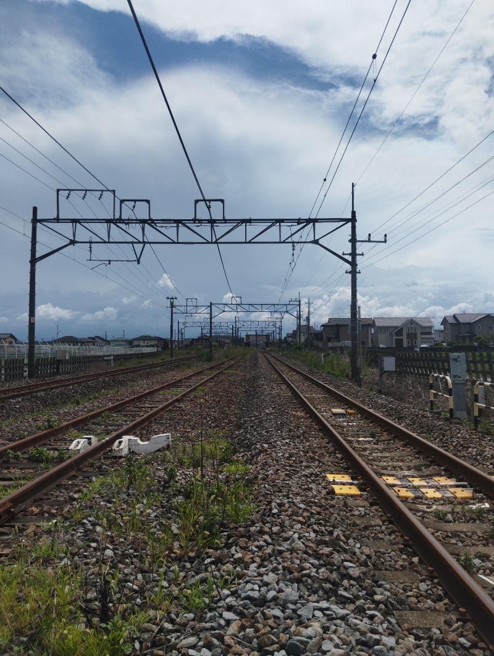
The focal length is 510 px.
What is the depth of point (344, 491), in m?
6.105
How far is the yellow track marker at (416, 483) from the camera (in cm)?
653.9
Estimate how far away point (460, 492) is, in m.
5.979
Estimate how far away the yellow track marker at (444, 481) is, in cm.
655.9
